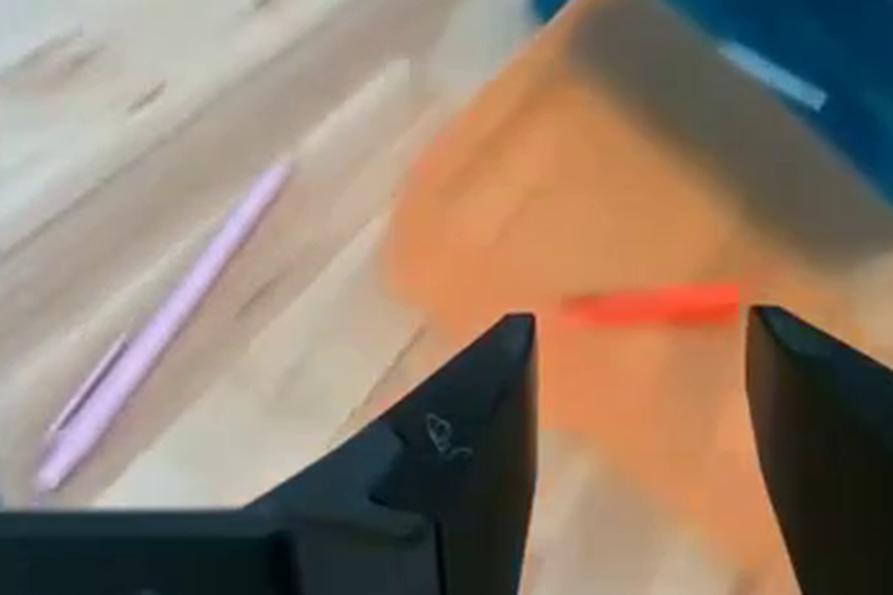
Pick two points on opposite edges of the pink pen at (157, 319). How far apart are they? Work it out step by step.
Physical span: about 13.2 cm
Endpoints: (37, 485), (265, 173)
Apparent span = sqrt((265 - 37)^2 + (485 - 173)^2) = 386 px
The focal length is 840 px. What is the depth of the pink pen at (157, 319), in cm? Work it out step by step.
Distance from the camera = focal length * physical span / apparent span = 840 * 13.2 / 386 = 28.7 cm
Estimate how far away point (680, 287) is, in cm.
41.1
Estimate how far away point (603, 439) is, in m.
0.347
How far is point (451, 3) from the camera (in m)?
0.429
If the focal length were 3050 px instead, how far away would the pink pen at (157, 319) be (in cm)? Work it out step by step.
Distance from the camera = focal length * physical span / apparent span = 3050 * 13.2 / 386 = 104.3 cm
